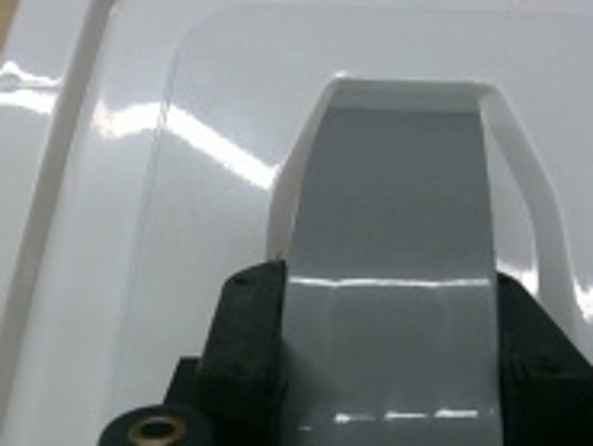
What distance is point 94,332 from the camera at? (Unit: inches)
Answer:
4.2 inches
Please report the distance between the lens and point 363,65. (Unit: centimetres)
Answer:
14.1 centimetres
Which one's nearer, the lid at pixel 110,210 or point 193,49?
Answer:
The lid at pixel 110,210
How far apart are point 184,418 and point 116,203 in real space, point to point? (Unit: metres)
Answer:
0.059 metres
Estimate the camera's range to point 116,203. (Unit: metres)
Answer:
0.121 metres
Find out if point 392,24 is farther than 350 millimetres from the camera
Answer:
No
